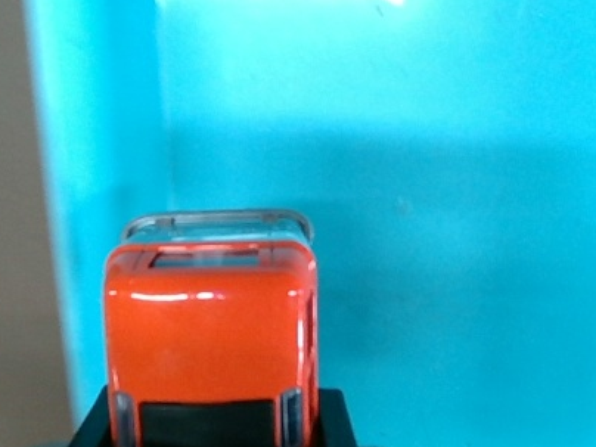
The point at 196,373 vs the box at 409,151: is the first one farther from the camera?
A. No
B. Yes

A

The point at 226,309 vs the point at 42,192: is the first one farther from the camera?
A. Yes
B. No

B

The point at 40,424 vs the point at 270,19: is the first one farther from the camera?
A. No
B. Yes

B

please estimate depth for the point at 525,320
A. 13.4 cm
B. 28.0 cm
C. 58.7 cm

B

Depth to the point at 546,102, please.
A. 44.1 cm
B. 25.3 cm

B

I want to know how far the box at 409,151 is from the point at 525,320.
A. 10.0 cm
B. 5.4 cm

A

